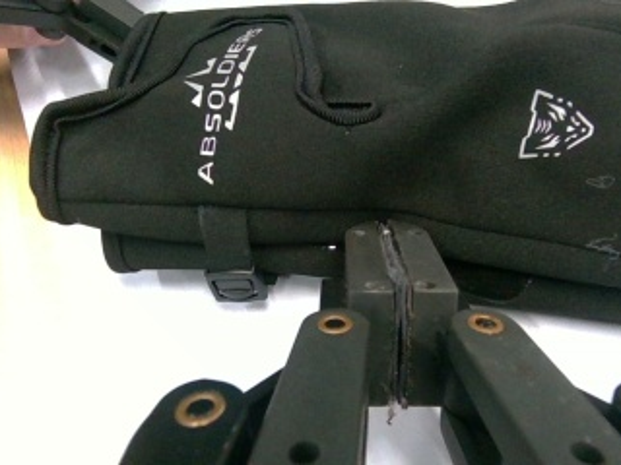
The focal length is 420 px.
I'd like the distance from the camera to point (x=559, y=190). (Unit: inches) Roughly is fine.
Around 4 in.

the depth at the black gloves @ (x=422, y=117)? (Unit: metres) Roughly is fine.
Around 0.09 m.

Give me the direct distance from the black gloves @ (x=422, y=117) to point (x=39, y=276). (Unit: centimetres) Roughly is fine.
Around 16 cm.

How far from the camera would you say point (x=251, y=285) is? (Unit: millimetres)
Around 134 mm.

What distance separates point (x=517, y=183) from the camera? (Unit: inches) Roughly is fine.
Around 4 in.

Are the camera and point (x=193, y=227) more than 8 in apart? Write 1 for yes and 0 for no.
0

